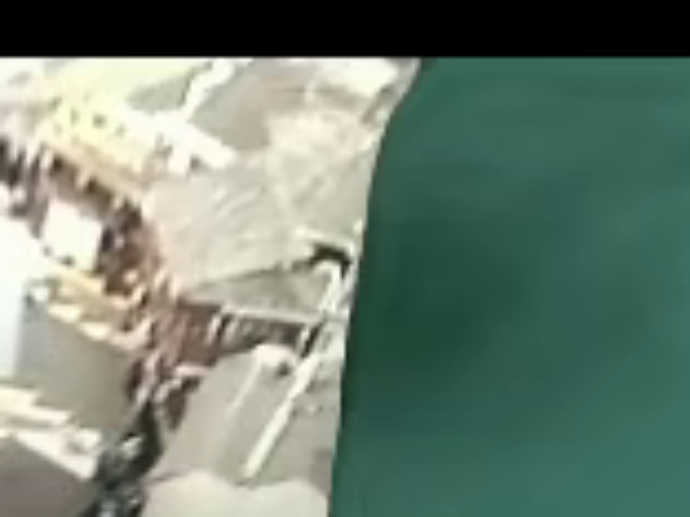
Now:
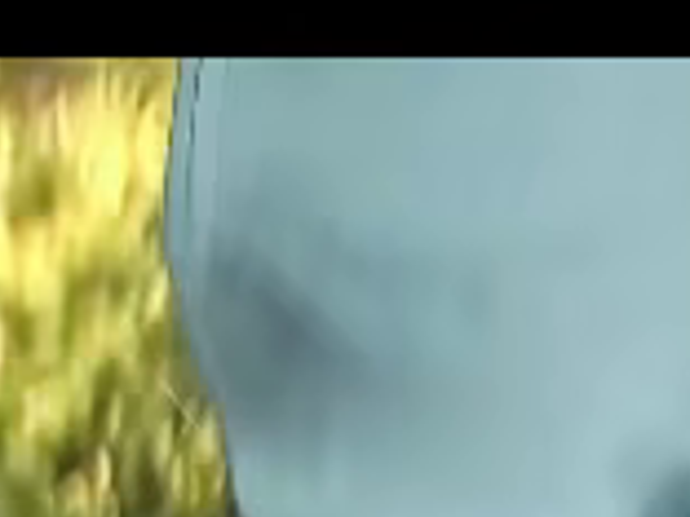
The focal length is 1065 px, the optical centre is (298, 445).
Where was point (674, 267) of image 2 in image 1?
out of view
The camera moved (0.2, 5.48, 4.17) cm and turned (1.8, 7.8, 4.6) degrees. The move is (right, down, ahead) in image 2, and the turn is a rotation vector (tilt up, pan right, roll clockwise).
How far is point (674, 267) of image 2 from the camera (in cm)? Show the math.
Same point in image 1: out of view, so can't triangulate
Depth ≈ 29.2 cm
